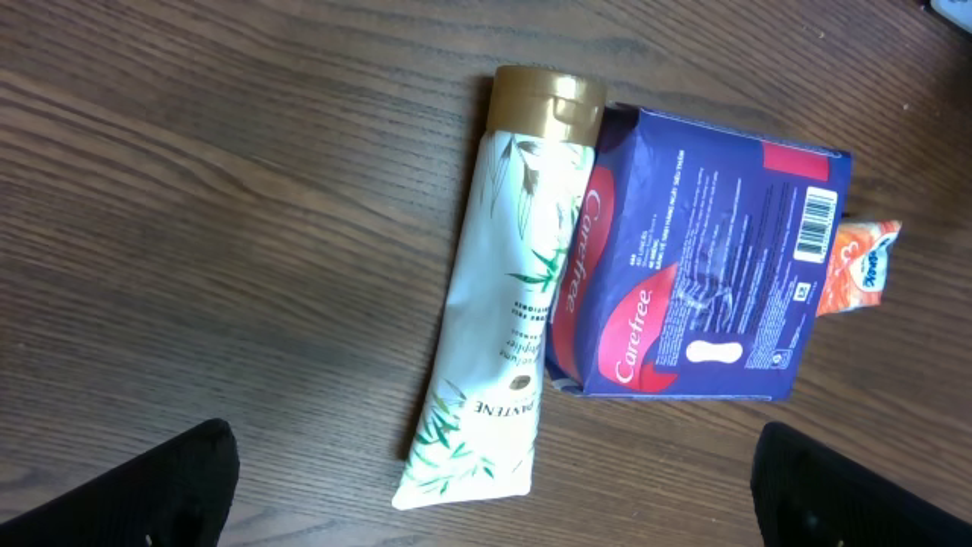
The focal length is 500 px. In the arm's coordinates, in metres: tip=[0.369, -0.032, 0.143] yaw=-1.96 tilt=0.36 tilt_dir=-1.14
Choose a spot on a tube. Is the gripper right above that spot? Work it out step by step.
Tube: at (471, 455)
Spot straight below the gripper: (409, 285)
Error right in the picture ≈ 0.024 m
Error up in the picture ≈ -0.076 m
Picture right, in the arm's axes = (cos(yaw), sin(yaw)) = (cos(-1.96), sin(-1.96)) = (-0.379, -0.925)
Picture up, in the arm's axes = (-sin(yaw), cos(yaw)) = (0.925, -0.379)
Move = error right × picture right + error up × picture up = 0.024 × (-0.379, -0.925) + (-0.076) × (0.925, -0.379) = (-0.079, 0.007) m
New position = tip + move = (0.369, -0.032) + (-0.079, 0.007) = (0.290, -0.025) m
Distance to move = √((-0.079)² + 0.007²) = 0.079 m
Lined up (within 0.02 m)? 0.079 ≥ 0.02, so no
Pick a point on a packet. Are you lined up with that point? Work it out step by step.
Packet: at (866, 240)
Spot straight below the gripper: (409, 285)
Error right in the picture ≈ 0.240 m
Error up in the picture ≈ 0.021 m
Picture right, in the arm's axes = (cos(yaw), sin(yaw)) = (cos(-1.96), sin(-1.96)) = (-0.379, -0.925)
Picture up, in the arm's axes = (-sin(yaw), cos(yaw)) = (0.925, -0.379)
Move = error right × picture right + error up × picture up = 0.240 × (-0.379, -0.925) + 0.021 × (0.925, -0.379) = (-0.072, -0.230) m
New position = tip + move = (0.369, -0.032) + (-0.072, -0.230) = (0.297, -0.262) m
Distance to move = √((-0.072)² + (-0.230)²) = 0.241 m
Lined up (within 0.02 m)? 0.241 ≥ 0.02, so no
